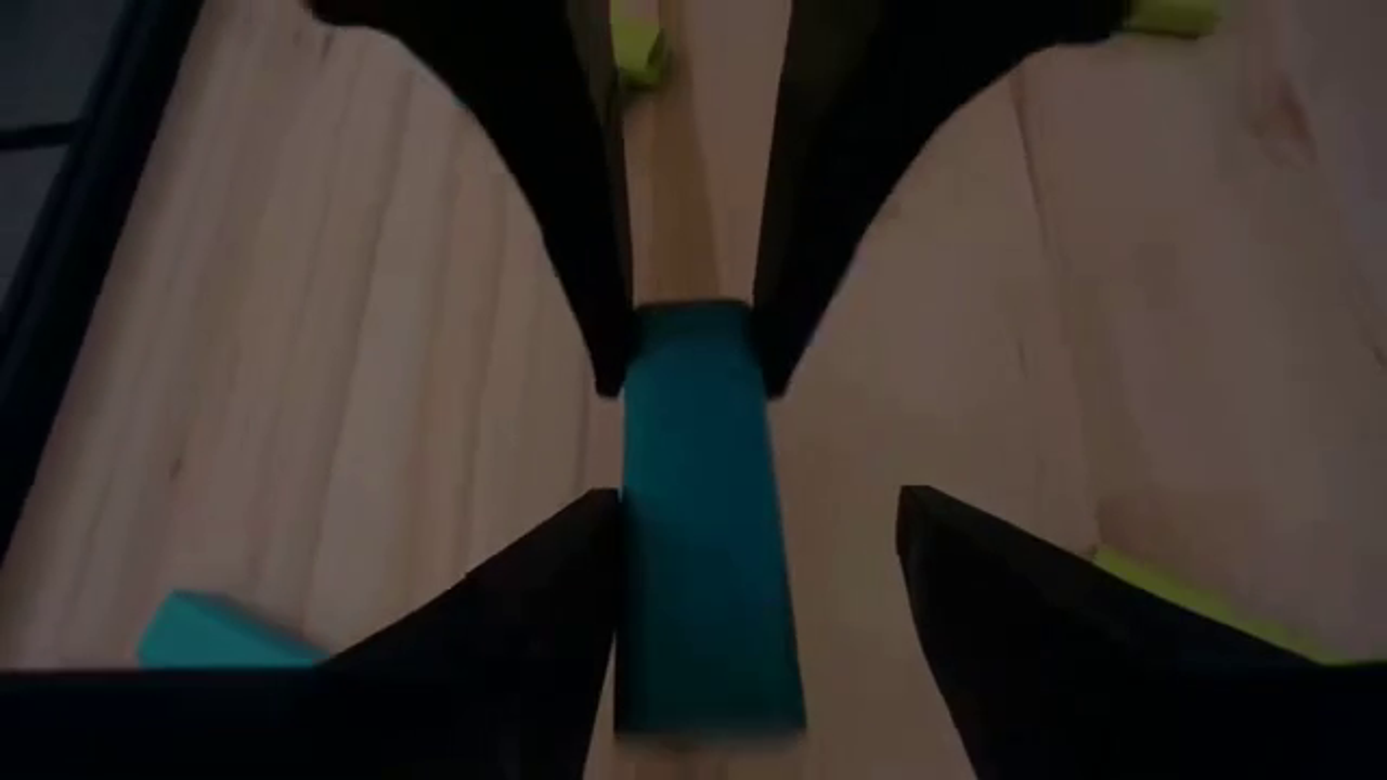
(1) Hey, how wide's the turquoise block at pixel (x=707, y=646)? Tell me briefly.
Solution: That'd be about 2.1 cm.
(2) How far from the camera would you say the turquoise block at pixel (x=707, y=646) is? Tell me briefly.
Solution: Maybe 9.1 cm.
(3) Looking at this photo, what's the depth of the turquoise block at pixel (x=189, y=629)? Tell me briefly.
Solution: I'd say 22.2 cm.
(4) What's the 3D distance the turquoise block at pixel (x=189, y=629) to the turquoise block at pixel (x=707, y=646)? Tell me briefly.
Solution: That's roughly 21.4 cm.
